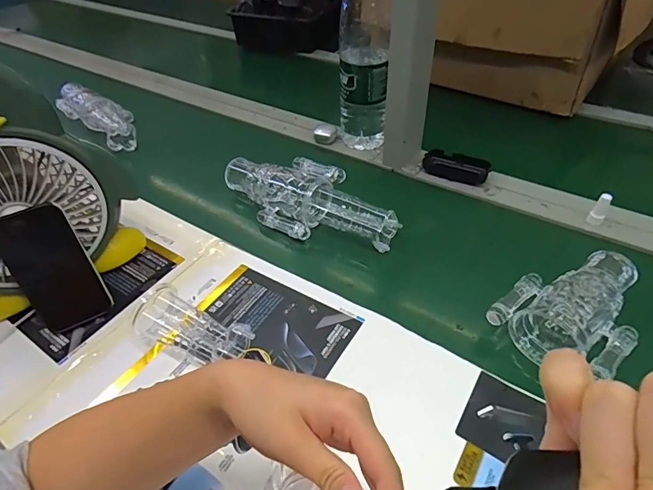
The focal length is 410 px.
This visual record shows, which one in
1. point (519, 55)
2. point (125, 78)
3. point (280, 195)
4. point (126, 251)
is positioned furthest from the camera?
point (125, 78)

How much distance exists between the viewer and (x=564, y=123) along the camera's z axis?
2.793ft

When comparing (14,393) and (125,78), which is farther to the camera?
(125,78)

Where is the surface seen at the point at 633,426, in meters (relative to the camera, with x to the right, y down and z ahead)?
(0.088, 0.052, 0.118)

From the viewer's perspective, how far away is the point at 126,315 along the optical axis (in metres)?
0.518

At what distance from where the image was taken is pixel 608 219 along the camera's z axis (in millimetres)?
610

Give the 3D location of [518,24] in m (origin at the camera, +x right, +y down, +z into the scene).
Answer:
(0.346, -0.397, 0.744)

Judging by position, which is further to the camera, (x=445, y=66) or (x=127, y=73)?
(x=127, y=73)

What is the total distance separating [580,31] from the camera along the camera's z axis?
708 millimetres

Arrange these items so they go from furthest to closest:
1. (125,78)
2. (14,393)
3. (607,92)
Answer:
(125,78), (607,92), (14,393)

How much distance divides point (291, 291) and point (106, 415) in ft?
0.868

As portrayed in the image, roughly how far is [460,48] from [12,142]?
2.457ft

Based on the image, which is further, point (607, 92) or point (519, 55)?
point (607, 92)

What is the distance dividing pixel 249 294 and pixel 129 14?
1635 mm

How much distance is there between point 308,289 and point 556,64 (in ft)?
2.077

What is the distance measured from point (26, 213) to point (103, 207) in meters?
0.103

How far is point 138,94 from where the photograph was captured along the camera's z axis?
42.11 inches

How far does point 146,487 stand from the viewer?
0.313m

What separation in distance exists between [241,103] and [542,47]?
623mm

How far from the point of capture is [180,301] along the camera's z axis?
50.7 centimetres

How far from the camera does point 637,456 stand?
4.48 inches

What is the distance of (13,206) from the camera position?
469 millimetres

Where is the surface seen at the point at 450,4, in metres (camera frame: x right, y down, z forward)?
(0.229, -0.445, 0.767)
